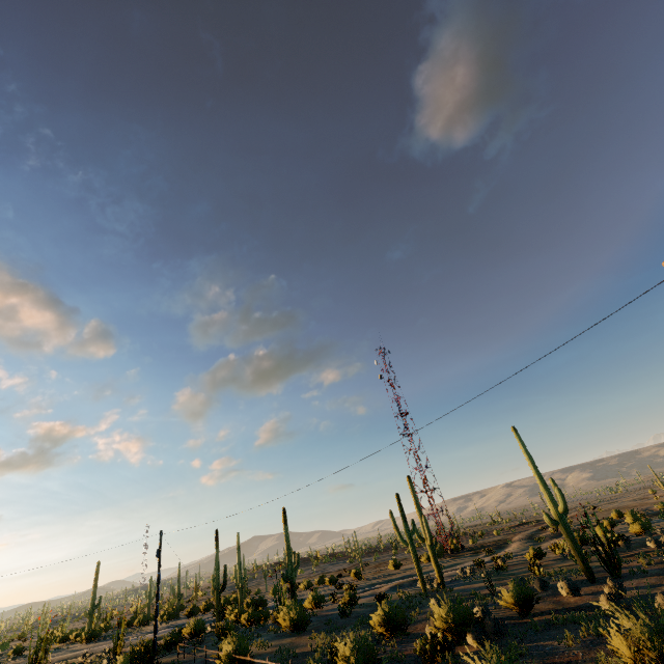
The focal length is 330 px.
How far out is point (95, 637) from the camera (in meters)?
51.2

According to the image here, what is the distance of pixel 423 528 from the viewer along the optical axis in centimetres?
3353

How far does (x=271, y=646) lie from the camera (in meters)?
23.1

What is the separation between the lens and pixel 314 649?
19531 millimetres

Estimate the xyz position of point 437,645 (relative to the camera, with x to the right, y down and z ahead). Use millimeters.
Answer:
(4535, 13515, 14297)

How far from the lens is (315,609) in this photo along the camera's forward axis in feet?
111

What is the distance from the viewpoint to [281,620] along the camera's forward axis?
91.7 ft

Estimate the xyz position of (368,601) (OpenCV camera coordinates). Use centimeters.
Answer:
(356, 2600, 3206)

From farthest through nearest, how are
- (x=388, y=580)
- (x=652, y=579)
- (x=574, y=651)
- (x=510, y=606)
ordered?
(x=388, y=580) → (x=652, y=579) → (x=510, y=606) → (x=574, y=651)

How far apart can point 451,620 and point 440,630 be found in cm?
70

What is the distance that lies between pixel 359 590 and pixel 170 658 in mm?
24041

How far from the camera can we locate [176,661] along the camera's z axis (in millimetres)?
24828

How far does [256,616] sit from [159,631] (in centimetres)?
2314

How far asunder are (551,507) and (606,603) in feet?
29.4

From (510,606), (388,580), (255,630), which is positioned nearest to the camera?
(510,606)

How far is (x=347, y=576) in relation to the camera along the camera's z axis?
3083 inches

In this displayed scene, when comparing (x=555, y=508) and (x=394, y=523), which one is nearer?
(x=555, y=508)

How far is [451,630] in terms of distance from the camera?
615 inches

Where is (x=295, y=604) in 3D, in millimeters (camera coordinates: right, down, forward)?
(-3311, 24481, 29844)

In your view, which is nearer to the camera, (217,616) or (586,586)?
(586,586)

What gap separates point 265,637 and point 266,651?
480 cm

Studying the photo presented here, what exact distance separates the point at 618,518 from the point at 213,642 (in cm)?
8407

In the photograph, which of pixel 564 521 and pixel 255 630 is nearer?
pixel 564 521
